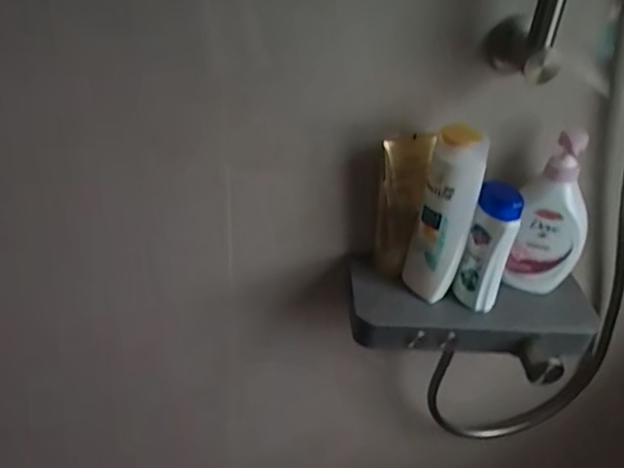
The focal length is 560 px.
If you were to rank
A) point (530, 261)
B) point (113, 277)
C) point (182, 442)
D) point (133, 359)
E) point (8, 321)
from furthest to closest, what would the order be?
point (182, 442)
point (133, 359)
point (113, 277)
point (530, 261)
point (8, 321)

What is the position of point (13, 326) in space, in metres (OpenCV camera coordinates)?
(-0.194, 0.060, 0.362)

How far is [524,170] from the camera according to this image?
0.676 metres

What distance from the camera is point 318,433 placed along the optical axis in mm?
1307

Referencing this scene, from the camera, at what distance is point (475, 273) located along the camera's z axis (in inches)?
25.97

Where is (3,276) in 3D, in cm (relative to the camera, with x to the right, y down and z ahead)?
(-18.0, 2.5, 32.5)

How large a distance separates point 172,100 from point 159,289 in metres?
0.510

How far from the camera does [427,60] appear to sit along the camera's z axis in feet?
2.656

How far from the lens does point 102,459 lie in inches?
48.57

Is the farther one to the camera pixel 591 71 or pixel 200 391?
pixel 200 391

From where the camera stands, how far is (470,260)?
65.3cm

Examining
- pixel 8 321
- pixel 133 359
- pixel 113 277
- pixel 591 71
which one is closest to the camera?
pixel 8 321

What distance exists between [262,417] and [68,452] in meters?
0.423

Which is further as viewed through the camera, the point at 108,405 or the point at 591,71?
the point at 108,405

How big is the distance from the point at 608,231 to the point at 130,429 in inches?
40.48

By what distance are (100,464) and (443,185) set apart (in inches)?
41.18

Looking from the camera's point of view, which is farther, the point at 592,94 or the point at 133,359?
the point at 133,359

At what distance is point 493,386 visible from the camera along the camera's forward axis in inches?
36.14

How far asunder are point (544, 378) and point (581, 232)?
6.95 inches

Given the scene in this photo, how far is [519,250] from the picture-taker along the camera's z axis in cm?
68.5

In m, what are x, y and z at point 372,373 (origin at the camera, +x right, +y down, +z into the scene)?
(0.137, 0.317, 1.271)

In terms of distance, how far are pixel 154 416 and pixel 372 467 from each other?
1.739 ft

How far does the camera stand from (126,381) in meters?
1.173
